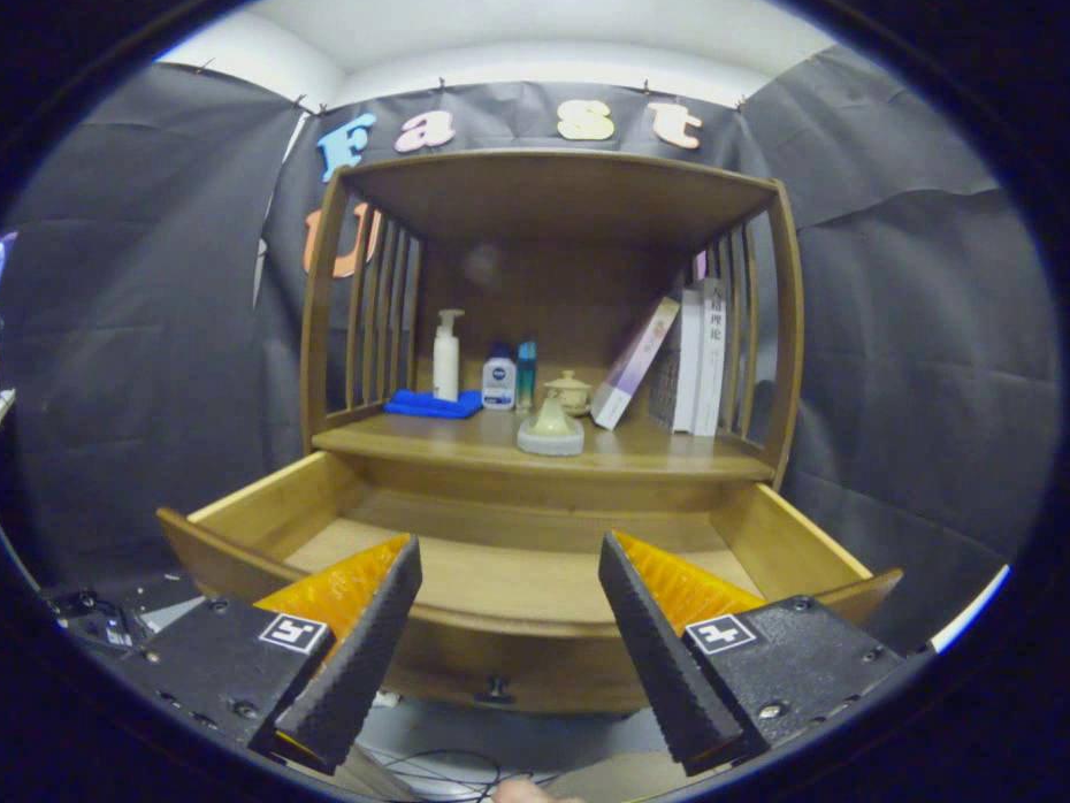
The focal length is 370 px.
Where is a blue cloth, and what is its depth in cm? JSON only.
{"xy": [417, 404], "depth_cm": 58.6}
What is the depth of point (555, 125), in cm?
85.6
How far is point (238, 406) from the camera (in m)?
0.956
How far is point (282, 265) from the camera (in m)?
1.009
